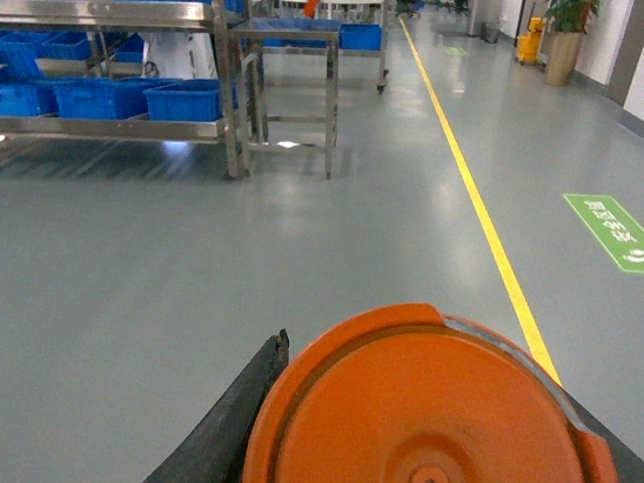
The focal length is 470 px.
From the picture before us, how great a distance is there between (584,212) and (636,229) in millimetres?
246

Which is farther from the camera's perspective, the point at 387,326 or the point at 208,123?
the point at 208,123

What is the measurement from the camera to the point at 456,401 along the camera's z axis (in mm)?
66

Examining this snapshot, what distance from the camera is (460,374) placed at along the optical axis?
2.65 inches

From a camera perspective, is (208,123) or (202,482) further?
(208,123)

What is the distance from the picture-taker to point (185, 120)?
7.941 feet

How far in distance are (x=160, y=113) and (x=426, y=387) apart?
101.64 inches

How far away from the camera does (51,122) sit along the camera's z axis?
244.0cm

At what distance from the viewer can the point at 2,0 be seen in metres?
2.154

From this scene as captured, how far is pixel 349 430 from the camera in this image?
0.065 meters

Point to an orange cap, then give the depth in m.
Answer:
[421, 421], 0.064 m

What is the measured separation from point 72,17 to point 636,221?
2.860 metres

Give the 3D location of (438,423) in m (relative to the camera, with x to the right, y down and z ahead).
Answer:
(0.016, 0.025, 0.064)

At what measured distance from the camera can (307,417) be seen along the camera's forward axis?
68 millimetres

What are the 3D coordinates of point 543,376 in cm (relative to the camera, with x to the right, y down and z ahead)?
(3.3, 2.0, 6.9)

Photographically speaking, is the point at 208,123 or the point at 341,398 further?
the point at 208,123

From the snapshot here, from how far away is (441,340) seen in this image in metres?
0.069

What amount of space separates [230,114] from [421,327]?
2573 mm
